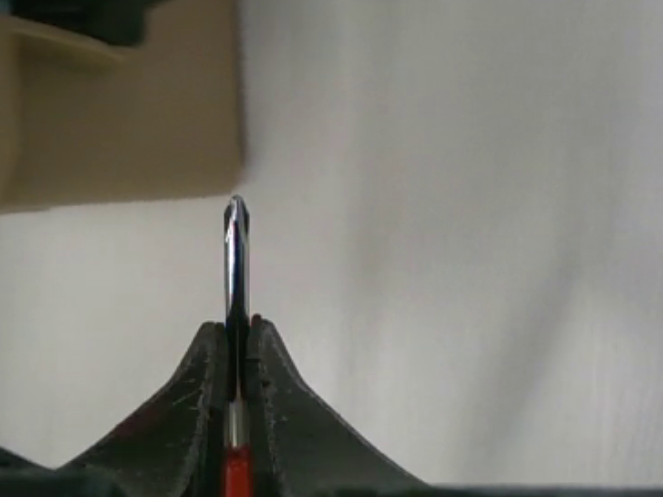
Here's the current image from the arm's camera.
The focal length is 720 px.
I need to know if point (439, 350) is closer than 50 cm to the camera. Yes
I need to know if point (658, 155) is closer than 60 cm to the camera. Yes
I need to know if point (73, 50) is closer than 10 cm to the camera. No
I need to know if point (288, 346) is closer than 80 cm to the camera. Yes
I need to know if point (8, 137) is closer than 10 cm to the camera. No
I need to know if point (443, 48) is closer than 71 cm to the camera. Yes
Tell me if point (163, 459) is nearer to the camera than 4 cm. No
